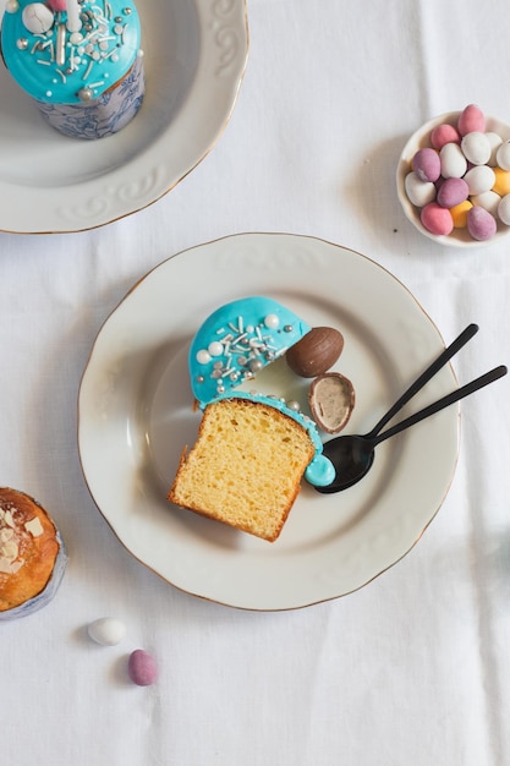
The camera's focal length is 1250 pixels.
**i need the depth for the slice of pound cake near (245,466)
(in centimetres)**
Approximately 75.2 centimetres.

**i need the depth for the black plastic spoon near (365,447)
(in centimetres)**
Approximately 76.4 centimetres.

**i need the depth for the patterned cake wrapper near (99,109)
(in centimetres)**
Approximately 72.7 centimetres.

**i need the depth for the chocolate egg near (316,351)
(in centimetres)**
Approximately 75.2 centimetres.

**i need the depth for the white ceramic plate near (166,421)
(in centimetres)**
Approximately 77.8 centimetres.

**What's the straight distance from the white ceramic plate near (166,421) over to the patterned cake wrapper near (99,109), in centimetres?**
That's roughly 19.3 centimetres.

